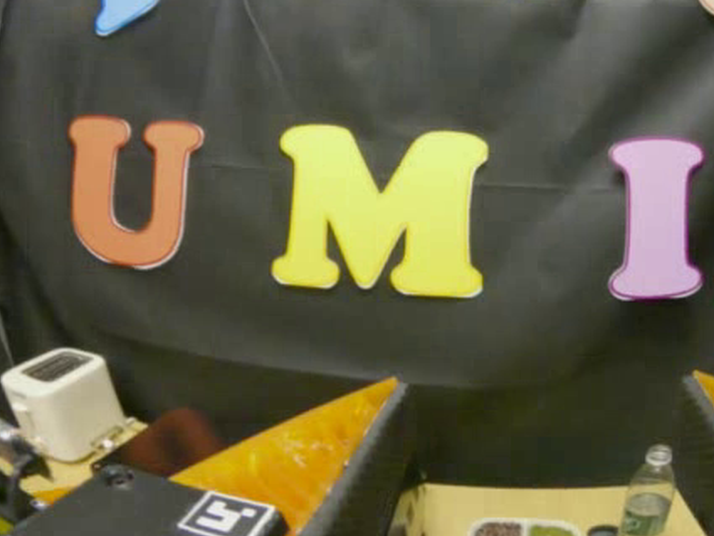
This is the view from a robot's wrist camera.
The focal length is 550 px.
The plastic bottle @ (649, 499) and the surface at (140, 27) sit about 123.4 centimeters from each other.
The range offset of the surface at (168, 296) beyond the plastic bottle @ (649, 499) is 39.8 centimeters.
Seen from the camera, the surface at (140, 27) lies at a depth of 92.9 centimeters.
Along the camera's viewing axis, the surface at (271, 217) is 91.6 centimeters out.
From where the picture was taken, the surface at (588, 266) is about 81.3 centimeters away.
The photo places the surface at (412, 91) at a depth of 85.2 centimeters.
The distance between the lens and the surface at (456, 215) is 85.6 centimeters.
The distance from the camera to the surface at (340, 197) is 89.0 centimeters.
